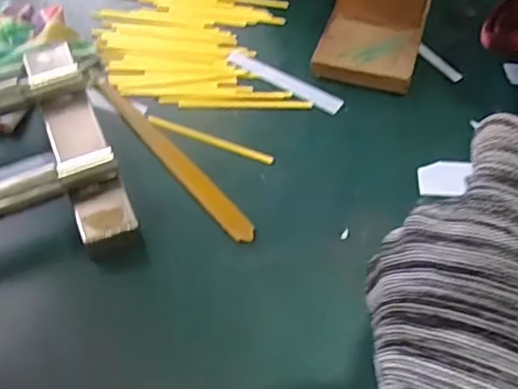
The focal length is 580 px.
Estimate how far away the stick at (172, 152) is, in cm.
44.9
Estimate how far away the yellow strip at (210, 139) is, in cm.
45.6
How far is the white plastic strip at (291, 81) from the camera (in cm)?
49.1
